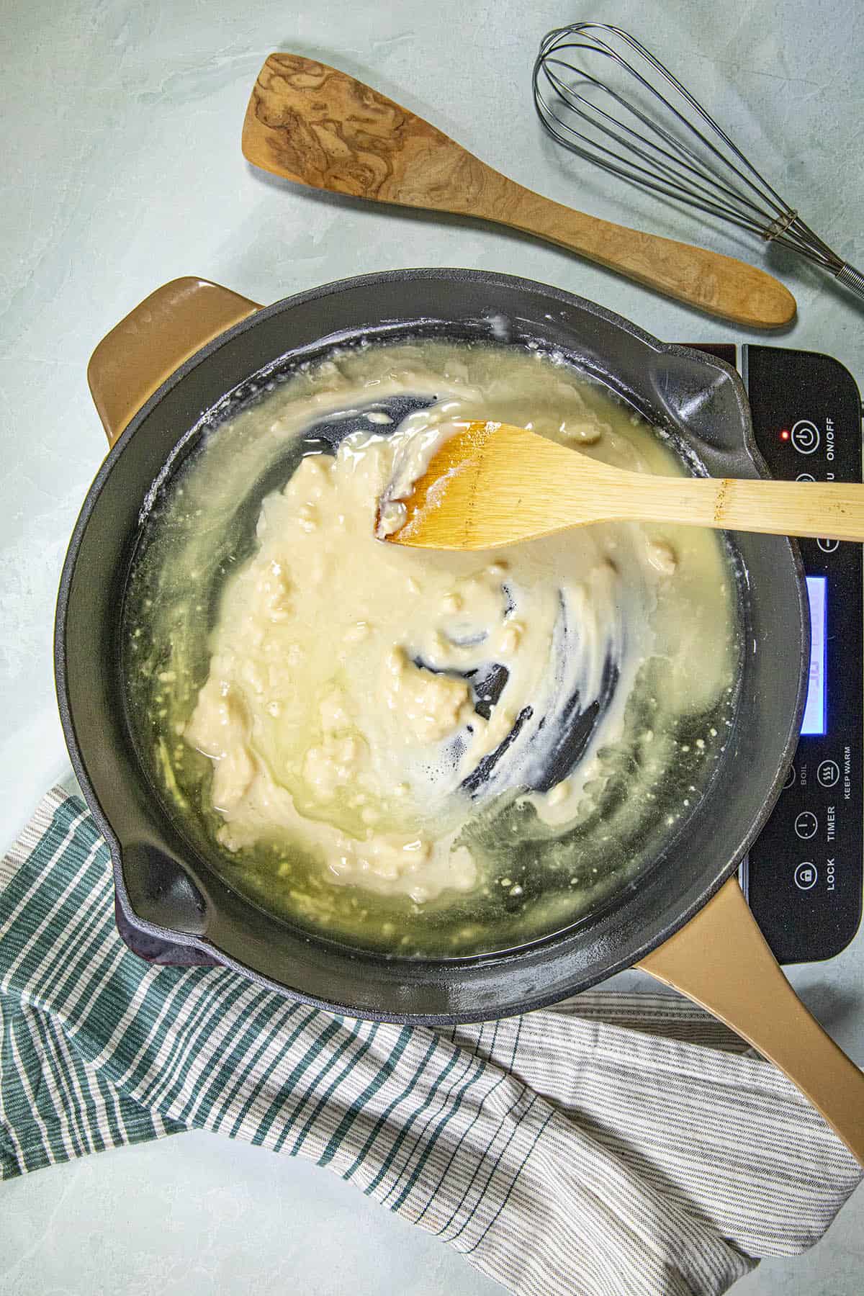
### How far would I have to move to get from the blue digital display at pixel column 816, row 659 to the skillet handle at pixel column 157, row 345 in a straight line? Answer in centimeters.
34.1

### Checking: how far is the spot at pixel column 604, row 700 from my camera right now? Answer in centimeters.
62.8

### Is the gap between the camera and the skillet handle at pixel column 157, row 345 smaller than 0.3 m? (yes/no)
no

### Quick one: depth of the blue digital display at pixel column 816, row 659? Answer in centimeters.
62.0

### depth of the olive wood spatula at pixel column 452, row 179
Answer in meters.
0.651

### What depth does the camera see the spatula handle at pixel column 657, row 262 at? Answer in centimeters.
65.6

